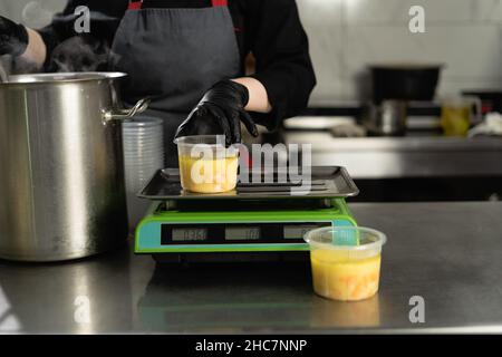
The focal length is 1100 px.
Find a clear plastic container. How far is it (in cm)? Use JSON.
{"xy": [345, 261], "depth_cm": 154.0}
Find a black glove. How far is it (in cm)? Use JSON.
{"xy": [220, 114], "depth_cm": 175.5}
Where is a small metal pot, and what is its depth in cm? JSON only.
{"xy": [386, 118], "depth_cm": 324.7}
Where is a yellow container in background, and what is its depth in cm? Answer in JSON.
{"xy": [460, 115], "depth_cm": 330.0}
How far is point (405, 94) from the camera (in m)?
3.40
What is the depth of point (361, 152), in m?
3.17
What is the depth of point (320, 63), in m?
3.66
